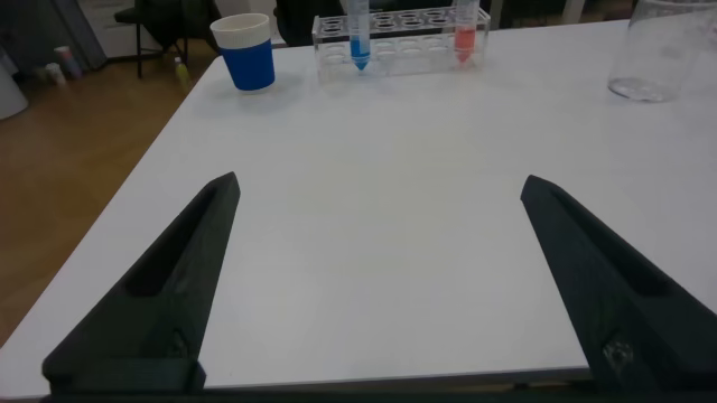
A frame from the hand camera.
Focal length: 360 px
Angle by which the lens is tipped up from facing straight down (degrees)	47 degrees
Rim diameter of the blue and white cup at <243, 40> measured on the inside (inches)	3 inches
